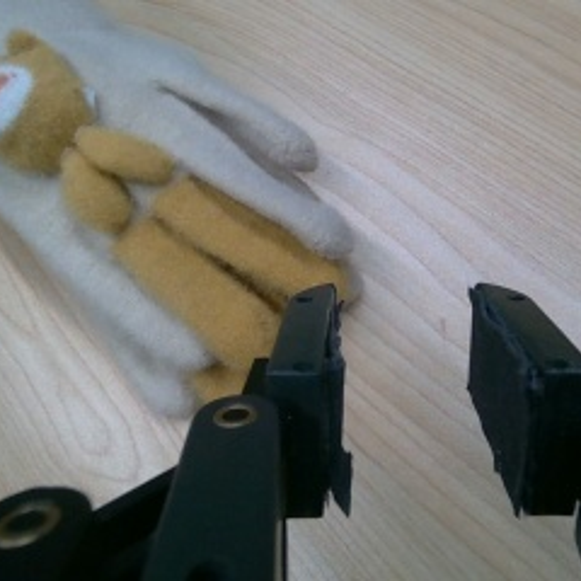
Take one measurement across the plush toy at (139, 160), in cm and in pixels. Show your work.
Real span ~ 8.3 cm
Edges: (34, 246), (226, 90)
Span in pixels = sqrt((226 - 34)**2 + (246 - 90)**2) = 247 px
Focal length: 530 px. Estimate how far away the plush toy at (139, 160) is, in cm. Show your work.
Distance = focal length * real span / span in pixels = 530 * 8.3 / 247 = 17.8 cm
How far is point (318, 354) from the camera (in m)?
0.077
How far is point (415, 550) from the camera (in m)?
0.148
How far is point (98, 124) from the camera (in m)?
0.170
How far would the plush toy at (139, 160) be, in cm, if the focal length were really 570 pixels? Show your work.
Distance = focal length * real span / span in pixels = 570 * 8.3 / 247 = 19.2 cm
